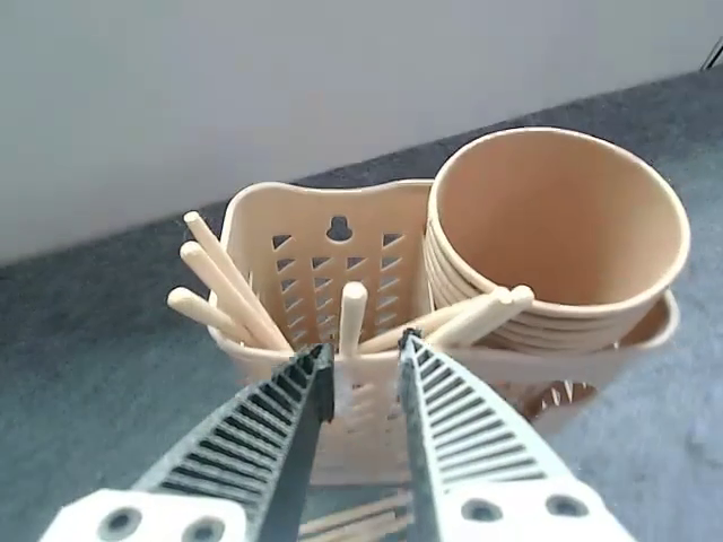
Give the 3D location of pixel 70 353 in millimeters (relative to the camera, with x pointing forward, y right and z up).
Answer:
(327, -186, -53)

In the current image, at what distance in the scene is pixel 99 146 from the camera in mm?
341

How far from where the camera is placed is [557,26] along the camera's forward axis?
41.5 centimetres

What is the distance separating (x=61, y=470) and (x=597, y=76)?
52.1 cm

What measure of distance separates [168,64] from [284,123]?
91 millimetres

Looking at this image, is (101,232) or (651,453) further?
(101,232)

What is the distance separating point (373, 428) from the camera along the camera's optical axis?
200mm

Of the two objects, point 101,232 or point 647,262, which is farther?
point 101,232

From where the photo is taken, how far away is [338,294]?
246 mm

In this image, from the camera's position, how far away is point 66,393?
1.021ft

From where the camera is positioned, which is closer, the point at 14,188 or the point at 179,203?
the point at 14,188

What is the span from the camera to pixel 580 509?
2.61 inches

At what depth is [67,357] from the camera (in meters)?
0.33

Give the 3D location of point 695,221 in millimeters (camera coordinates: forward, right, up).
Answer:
(394, 257, 38)

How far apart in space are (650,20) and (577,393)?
0.41 meters

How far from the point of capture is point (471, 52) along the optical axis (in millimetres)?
402

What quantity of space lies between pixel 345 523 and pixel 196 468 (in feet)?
0.66

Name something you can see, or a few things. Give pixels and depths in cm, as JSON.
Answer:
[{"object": "pale wall", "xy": [227, 92], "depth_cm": 34.7}]
